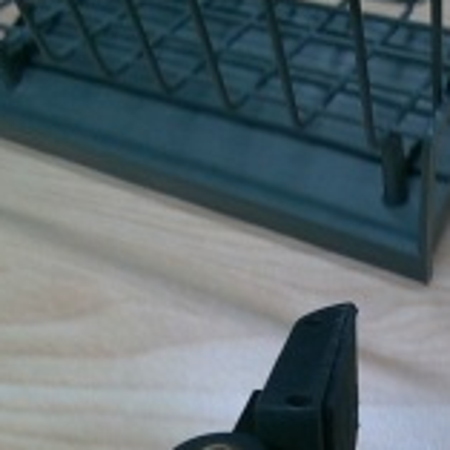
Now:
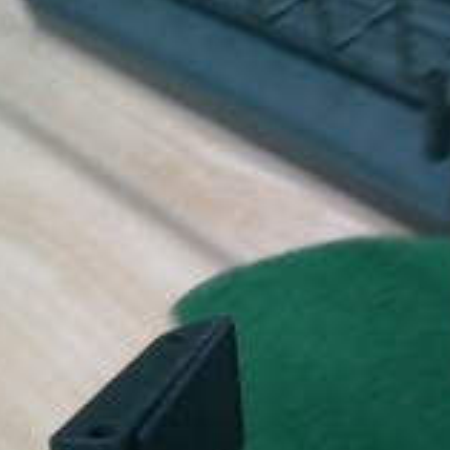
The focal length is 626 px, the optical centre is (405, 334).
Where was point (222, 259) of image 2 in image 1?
out of view
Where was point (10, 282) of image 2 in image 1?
out of view
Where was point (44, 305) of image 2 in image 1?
out of view
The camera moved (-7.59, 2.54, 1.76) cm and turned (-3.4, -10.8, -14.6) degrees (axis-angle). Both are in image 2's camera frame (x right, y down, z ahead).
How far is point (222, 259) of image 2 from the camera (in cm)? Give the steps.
Match in image 1: out of view, so can't triangulate
Estimated depth ≈ 19.0 cm
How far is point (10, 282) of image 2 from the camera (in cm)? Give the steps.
Match in image 1: out of view, so can't triangulate
Estimated depth ≈ 19.2 cm
